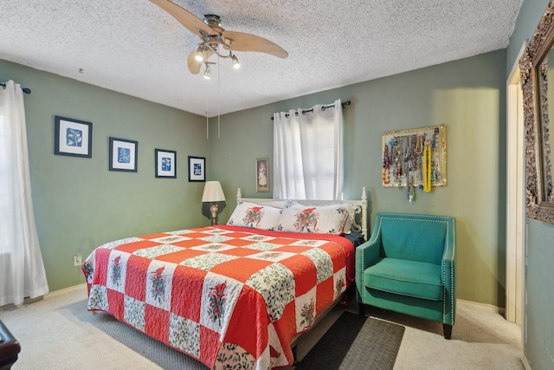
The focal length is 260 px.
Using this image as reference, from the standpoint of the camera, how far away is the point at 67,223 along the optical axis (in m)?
2.99

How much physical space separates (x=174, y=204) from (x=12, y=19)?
2692mm

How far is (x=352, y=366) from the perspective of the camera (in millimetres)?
1731

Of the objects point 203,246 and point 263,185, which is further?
point 263,185

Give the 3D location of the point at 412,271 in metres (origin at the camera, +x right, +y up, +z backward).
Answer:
(1.14, -0.73, -2.18)

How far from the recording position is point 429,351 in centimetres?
189

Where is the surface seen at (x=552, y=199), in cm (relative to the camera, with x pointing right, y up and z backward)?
(135, -7, -126)

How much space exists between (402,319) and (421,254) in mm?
642

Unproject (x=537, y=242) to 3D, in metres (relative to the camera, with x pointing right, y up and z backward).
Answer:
(1.54, -0.34, -1.53)

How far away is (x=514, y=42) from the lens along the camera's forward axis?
82.9 inches

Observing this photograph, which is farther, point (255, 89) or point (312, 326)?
point (255, 89)

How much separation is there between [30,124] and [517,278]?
4.91 m

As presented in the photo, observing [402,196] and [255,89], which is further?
[255,89]

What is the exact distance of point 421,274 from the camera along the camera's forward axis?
2.12 meters

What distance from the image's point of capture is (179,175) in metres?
4.20

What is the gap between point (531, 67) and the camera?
149 centimetres

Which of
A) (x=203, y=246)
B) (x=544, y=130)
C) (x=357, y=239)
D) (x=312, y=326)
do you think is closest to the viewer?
(x=544, y=130)

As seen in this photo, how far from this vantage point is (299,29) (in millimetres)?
2131

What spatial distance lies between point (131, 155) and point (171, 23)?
211 cm

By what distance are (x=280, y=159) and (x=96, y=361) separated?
286 cm

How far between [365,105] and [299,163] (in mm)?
1131

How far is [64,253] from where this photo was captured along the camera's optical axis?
2.97 meters

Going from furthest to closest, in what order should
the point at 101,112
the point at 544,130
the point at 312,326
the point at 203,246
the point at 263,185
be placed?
the point at 263,185 > the point at 101,112 > the point at 203,246 > the point at 312,326 > the point at 544,130
